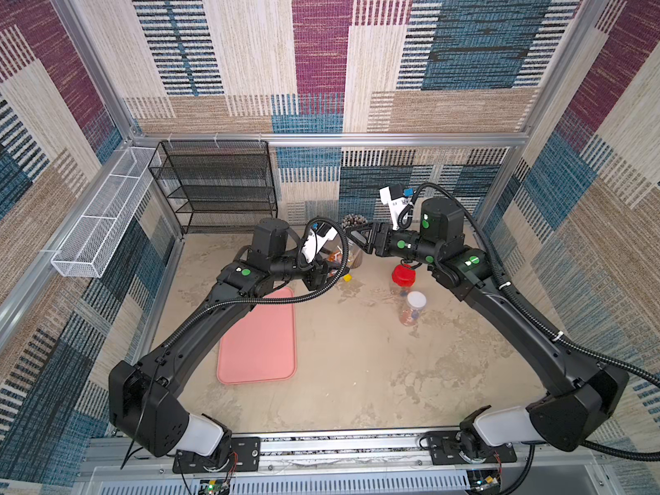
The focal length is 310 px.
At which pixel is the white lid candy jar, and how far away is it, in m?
(410, 317), 0.938 m
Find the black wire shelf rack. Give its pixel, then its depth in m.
(208, 185), 1.115 m
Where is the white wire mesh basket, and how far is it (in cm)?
(87, 253), 71.3 cm
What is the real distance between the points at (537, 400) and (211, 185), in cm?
107.4
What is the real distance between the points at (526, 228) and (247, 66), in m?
0.956
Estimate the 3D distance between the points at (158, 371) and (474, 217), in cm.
122.2
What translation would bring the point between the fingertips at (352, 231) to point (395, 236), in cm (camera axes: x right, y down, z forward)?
7.6, 1.6, -7.9
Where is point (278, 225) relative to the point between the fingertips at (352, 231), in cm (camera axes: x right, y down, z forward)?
-15.0, -0.3, -10.1
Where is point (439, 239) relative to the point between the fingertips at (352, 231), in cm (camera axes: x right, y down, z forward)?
13.4, 2.7, -15.4
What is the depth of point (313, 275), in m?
0.639
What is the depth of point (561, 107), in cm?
84.5
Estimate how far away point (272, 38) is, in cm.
76.1
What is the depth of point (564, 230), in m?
0.839
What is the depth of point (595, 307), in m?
0.753
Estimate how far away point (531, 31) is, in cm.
77.1
